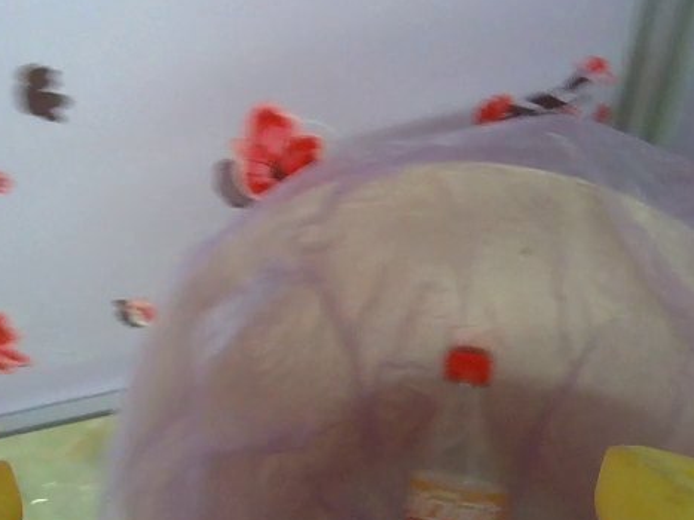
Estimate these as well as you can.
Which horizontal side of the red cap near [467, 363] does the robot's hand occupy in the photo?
left
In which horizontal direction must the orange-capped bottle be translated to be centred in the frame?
left
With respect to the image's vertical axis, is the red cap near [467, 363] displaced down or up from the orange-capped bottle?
up
